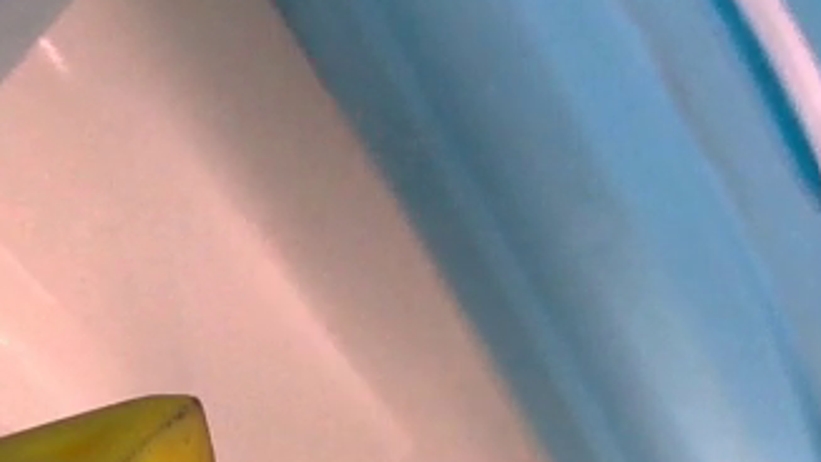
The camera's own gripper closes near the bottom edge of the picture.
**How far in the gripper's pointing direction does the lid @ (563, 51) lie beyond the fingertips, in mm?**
Something like 78 millimetres.

